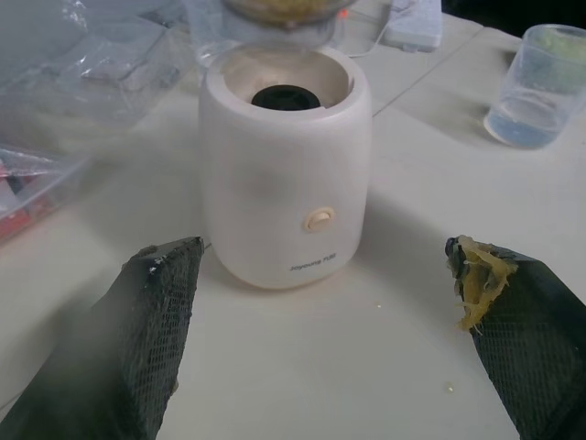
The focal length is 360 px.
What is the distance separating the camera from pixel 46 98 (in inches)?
15.44

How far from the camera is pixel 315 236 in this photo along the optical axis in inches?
10.30

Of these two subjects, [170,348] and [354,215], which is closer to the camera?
[170,348]

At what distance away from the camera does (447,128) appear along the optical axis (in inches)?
18.03

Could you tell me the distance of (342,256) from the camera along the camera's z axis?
0.960 ft

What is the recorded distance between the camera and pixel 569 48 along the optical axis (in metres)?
0.39

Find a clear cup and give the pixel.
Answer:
[540,87]

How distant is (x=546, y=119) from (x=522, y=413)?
46.0 cm

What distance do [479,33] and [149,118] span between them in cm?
59.8

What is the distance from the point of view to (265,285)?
0.970ft

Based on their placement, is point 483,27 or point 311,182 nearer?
point 311,182

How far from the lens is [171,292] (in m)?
0.08

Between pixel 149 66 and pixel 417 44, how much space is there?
0.41 m

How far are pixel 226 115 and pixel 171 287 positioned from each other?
0.16 metres

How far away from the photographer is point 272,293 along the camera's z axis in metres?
0.30

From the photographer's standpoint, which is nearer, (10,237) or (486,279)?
(486,279)

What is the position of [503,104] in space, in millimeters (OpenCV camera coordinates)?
(256, -142, 433)

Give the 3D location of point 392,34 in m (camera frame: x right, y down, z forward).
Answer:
(0.161, -0.303, 0.578)
